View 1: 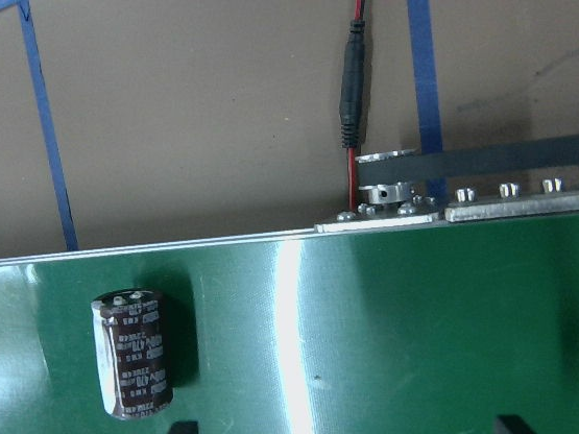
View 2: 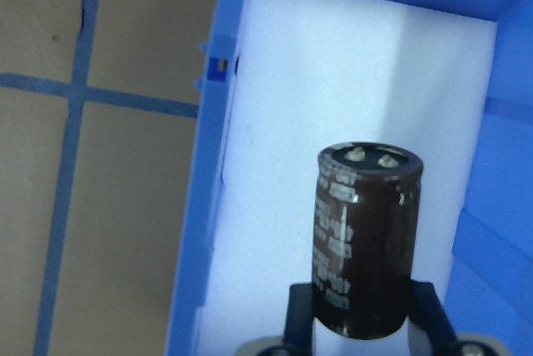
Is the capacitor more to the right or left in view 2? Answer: right
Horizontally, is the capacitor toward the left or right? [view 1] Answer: left
